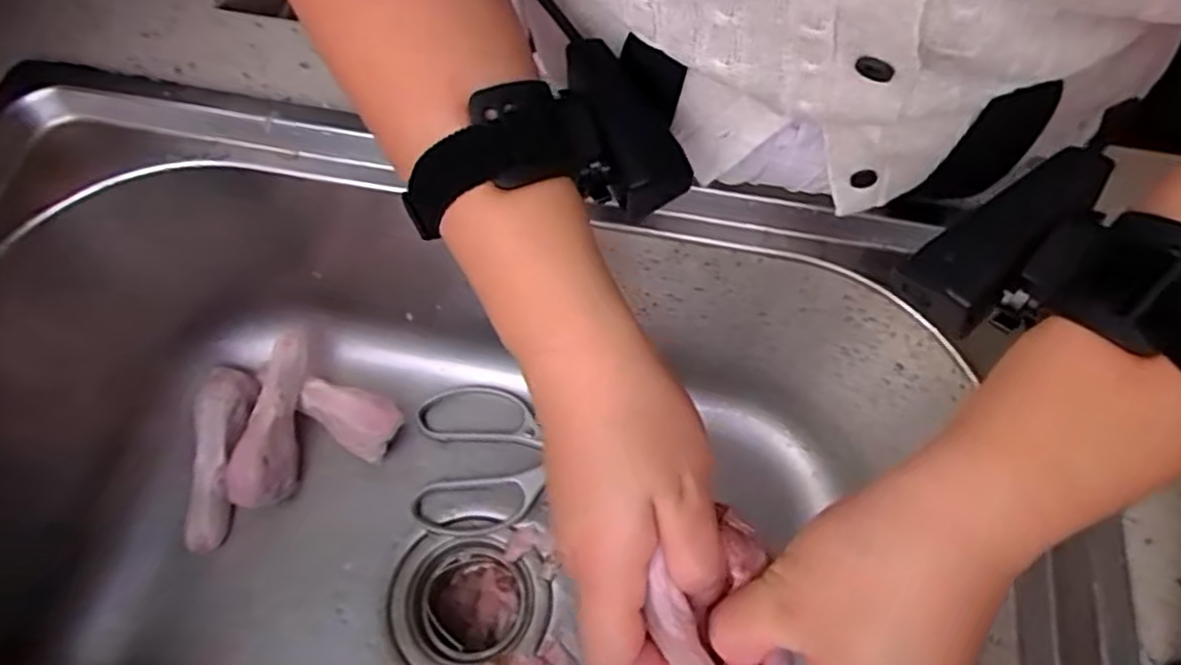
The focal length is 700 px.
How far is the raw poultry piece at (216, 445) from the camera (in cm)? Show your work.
Edge pixels: (233, 367), (193, 551)
Actual size ≈ 13.2 cm
Apparent size = √((233 - 193)² + (551 - 367)²) = 188 px
Distance = focal length × actual size / apparent size = 700 × 13.2 / 188 = 49.1 cm
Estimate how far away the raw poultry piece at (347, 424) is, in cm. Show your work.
Edge pixels: (303, 385), (394, 437)
Actual size ≈ 7.7 cm
Apparent size = √((394 - 303)² + (437 - 385)²) = 105 px
Distance = focal length × actual size / apparent size = 700 × 7.7 / 105 = 51.3 cm
